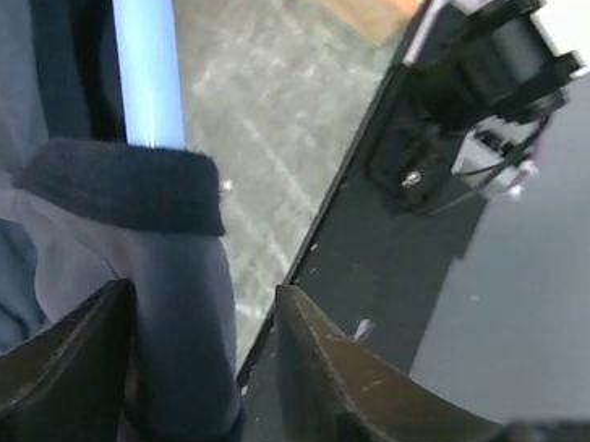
Taking depth into account, what's the distance between pixel (133,293) and pixel (130,219)? Round it. My estimate is 2 cm.
Estimate depth: pixel (456,305). Round it. That's 53 cm.
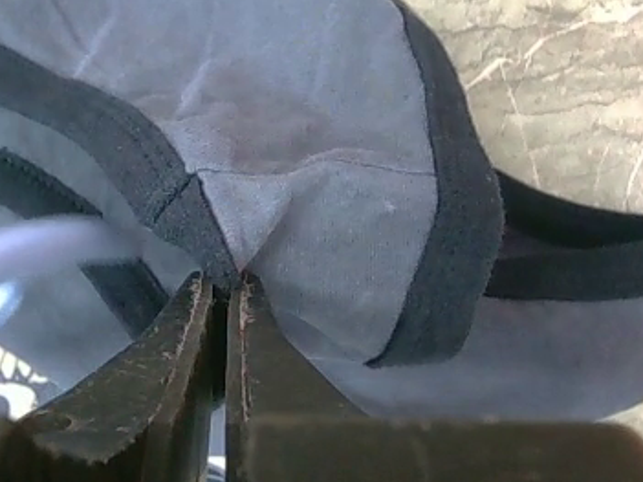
Taking depth into account, what's the distance between pixel (28,407) and pixel (4,55)? Round it. My estimate is 10 cm.
Estimate depth: pixel (145,363). Round it. That's 9 cm.
